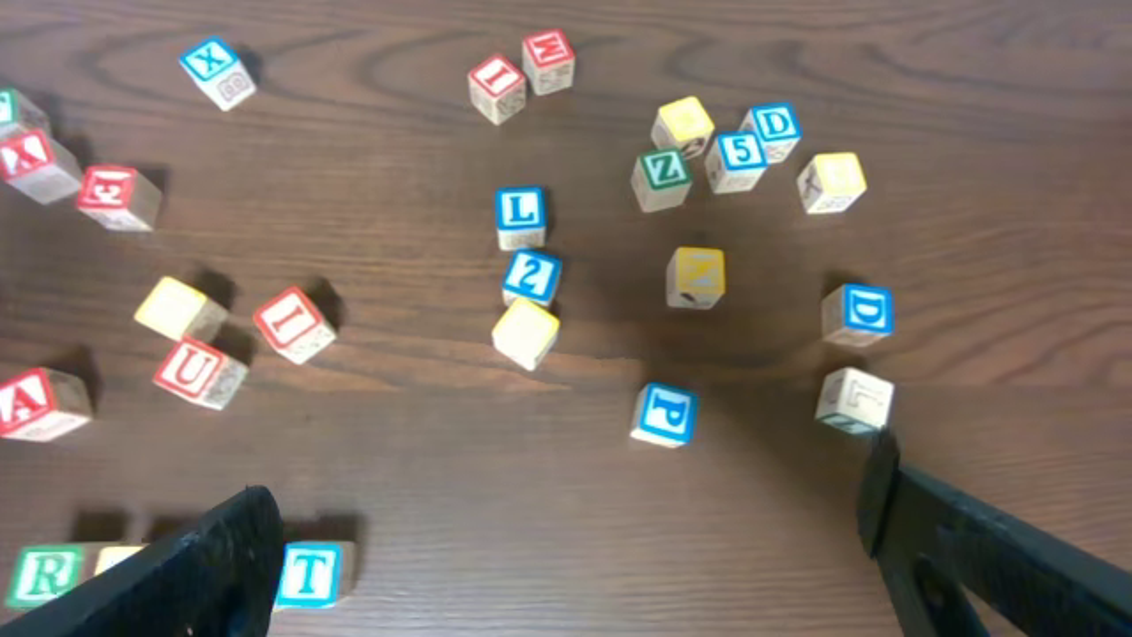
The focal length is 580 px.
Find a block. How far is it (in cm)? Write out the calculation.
Position in the image: (209, 62)
Endpoints: (200, 87), (238, 58)
Size in pixels = √((238 - 200)² + (87 - 58)²) = 48 px
True size ≈ 3.2 cm
Distance from the camera = focal length × true size / size in pixels = 580 × 3.2 / 48 = 38.7 cm
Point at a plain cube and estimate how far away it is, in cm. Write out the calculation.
Position in the image: (855, 400)
Endpoints: (846, 430), (864, 374)
Size in pixels = √((864 - 846)² + (430 - 374)²) = 59 px
True size ≈ 3.6 cm
Distance from the camera = focal length × true size / size in pixels = 580 × 3.6 / 59 = 35.4 cm
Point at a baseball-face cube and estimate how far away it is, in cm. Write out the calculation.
Position in the image: (832, 179)
Endpoints: (829, 155), (834, 211)
Size in pixels = √((834 - 829)² + (211 - 155)²) = 56 px
True size ≈ 4.0 cm
Distance from the camera = focal length × true size / size in pixels = 580 × 4.0 / 56 = 41.4 cm
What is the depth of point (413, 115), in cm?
42.4
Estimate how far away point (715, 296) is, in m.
0.36
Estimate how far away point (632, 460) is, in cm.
35.2
